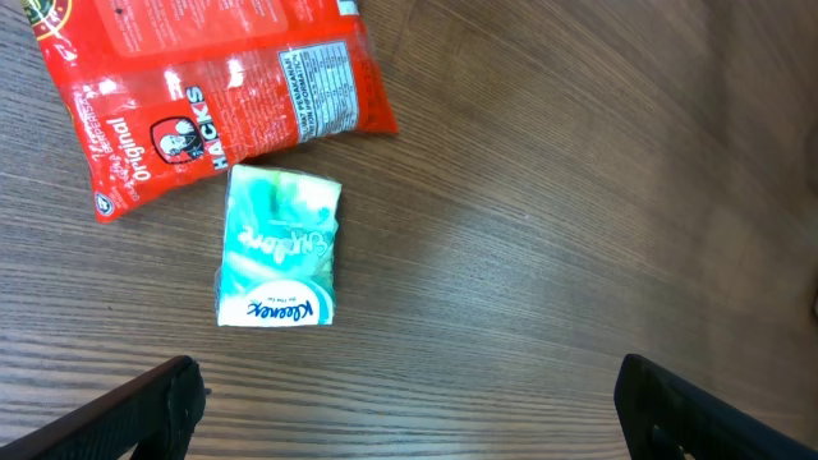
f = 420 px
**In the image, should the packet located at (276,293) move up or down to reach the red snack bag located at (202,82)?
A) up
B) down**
A) up

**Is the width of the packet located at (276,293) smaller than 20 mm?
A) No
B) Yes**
A) No

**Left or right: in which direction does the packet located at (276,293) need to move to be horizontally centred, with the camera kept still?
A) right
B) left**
A) right

